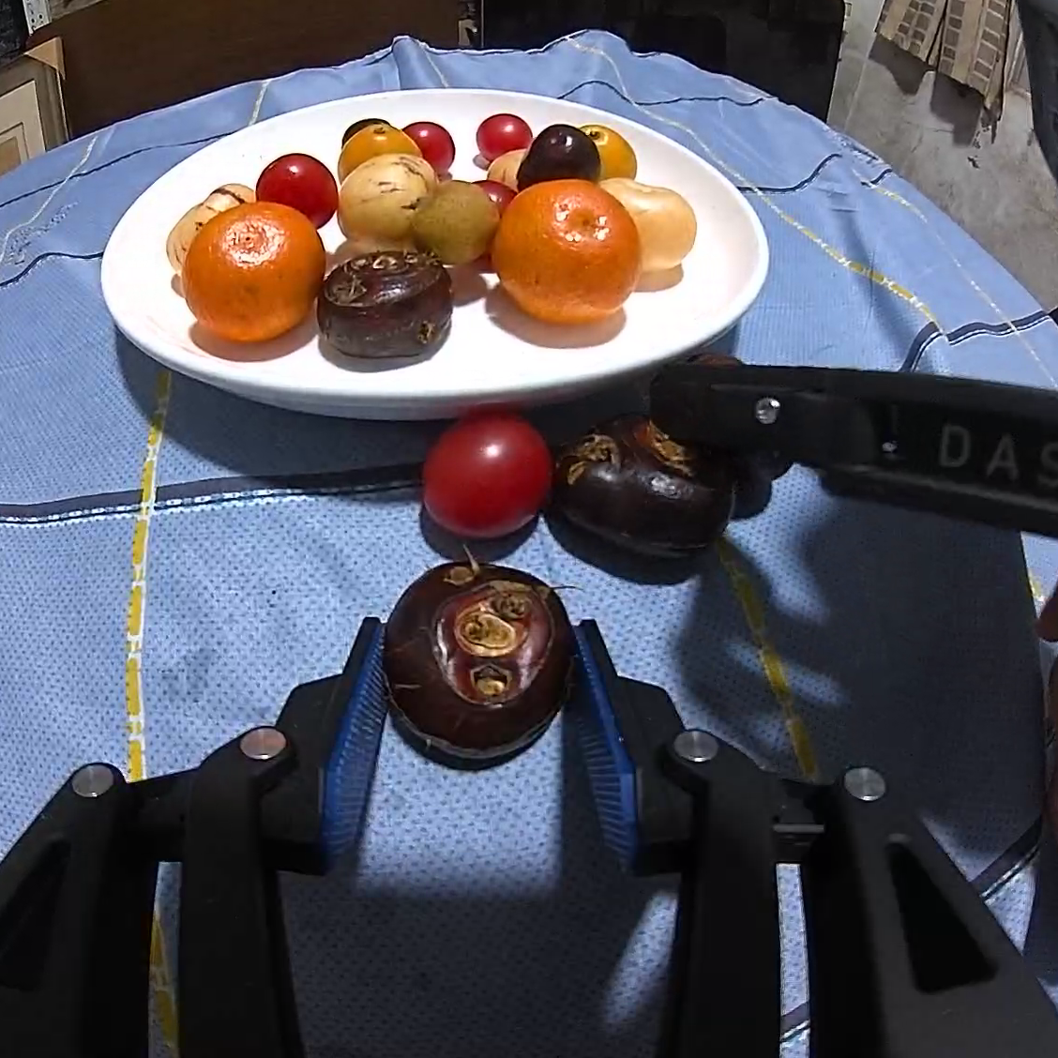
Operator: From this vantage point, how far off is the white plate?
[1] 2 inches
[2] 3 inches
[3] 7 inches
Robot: 3
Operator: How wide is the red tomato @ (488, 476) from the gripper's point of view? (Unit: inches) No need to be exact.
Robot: 1 inch.
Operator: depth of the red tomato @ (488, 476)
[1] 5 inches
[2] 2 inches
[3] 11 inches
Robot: 1
